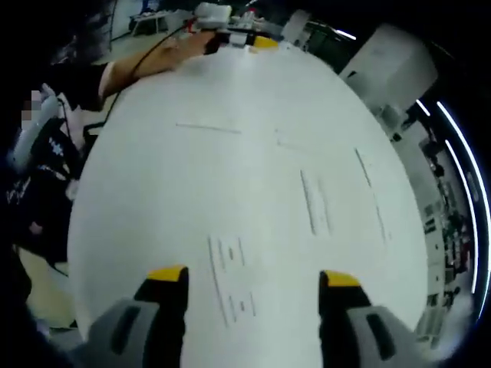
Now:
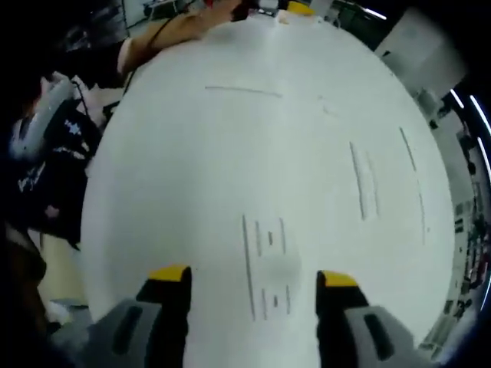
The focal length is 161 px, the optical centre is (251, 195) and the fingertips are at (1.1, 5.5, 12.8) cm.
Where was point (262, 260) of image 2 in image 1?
[226, 272]
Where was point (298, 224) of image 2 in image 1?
[253, 241]
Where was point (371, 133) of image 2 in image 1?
[324, 158]
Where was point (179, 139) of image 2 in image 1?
[153, 172]
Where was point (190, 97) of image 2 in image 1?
[163, 133]
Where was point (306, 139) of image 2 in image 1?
[260, 171]
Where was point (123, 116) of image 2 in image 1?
[105, 144]
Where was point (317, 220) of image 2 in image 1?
[270, 238]
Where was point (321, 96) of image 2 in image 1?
[276, 130]
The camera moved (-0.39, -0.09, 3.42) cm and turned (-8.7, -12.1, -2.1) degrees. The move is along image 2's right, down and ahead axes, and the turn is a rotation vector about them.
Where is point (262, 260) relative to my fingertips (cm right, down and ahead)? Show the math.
In image 1: (226, 272)
Lens distortion: too large to triangulate
Estimated depth ≈ 12.7 cm
Right of the camera ≈ 0.9 cm
Down from the camera ≈ 5.5 cm
Offset = (right, down, depth) - fingertips = (0.9, 5.5, 12.7) - (1.1, 5.5, 12.8) = (-0.2, 0.0, -0.1) cm
Would the fingertips close on that exact spot? yes
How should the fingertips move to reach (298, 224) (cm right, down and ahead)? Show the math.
In image 1: (253, 241)
Lens distortion: too large to triangulate
Estimated depth ≈ 13.9 cm
Right of the camera ≈ 4.2 cm
Down from the camera ≈ 2.6 cm
Offset = (right, down, depth) - fingertips = (4.2, 2.6, 13.9) - (1.1, 5.5, 12.8) = (3.1, -2.9, 1.1) cm
Would the fingertips close on that exact spot? no
